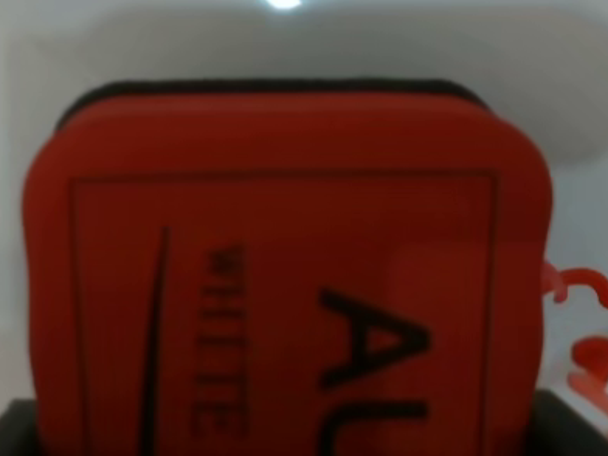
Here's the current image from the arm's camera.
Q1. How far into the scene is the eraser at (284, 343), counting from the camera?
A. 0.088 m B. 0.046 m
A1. A

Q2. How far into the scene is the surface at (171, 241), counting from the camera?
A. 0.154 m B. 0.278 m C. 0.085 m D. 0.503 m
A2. C

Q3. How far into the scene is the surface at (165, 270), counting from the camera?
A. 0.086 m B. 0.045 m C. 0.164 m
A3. A

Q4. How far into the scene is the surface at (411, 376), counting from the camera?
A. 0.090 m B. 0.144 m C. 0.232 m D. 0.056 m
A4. A

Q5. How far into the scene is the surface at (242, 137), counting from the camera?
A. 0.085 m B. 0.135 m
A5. A

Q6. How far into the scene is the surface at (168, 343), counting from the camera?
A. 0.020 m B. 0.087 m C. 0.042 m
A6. B

